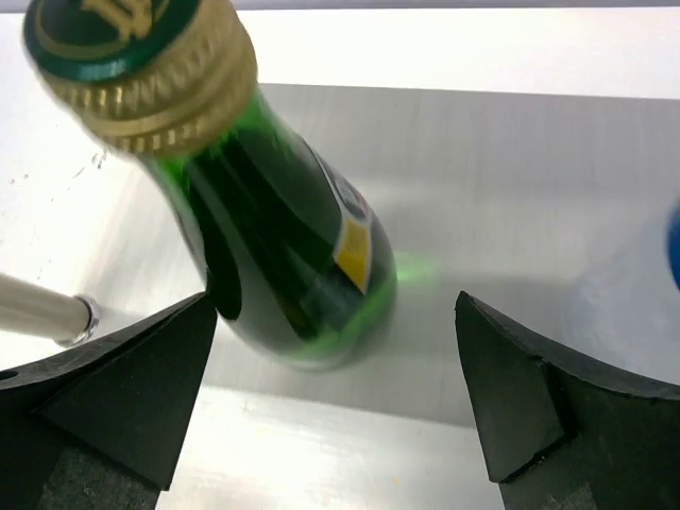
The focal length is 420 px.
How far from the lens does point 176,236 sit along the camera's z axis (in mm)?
253

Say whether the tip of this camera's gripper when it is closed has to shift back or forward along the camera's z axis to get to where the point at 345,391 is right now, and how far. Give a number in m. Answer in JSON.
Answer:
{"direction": "forward", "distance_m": 0.060}

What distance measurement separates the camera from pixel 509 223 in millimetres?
229

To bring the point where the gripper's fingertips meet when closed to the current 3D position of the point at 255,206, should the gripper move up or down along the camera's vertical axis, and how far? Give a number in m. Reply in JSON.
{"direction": "up", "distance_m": 0.029}

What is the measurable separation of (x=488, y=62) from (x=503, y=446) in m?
0.323

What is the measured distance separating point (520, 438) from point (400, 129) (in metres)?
0.205

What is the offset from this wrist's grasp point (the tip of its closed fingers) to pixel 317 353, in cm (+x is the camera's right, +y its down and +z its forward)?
(-0.6, 1.8, 0.3)

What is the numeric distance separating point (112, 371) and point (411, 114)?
227mm

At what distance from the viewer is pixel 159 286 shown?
242 mm

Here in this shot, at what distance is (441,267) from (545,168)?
0.085m

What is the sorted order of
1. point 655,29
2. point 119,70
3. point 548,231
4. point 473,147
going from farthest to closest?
point 655,29
point 473,147
point 548,231
point 119,70

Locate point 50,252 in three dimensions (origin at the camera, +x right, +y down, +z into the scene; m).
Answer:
(-0.244, 0.000, 0.337)

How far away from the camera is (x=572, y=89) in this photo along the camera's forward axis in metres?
0.322

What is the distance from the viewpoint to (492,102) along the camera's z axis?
0.846 feet

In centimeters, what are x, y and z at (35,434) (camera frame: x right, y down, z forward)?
(-4.9, 2.9, 6.5)

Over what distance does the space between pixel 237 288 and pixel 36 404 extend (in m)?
0.054

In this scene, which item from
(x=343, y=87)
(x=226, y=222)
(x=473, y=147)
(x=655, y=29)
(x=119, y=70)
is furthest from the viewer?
(x=655, y=29)

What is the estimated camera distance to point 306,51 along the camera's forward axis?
0.372 metres

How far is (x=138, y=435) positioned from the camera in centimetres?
9.6

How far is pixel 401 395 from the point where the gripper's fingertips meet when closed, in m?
0.083

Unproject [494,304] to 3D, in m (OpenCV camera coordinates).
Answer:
(0.075, 0.027, 0.215)

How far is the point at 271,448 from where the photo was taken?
0.264 metres

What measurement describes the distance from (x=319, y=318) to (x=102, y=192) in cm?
30.4

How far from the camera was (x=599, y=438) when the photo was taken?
0.063 m

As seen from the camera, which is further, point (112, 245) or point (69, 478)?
point (112, 245)

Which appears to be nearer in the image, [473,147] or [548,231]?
[548,231]

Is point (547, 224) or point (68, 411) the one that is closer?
point (68, 411)
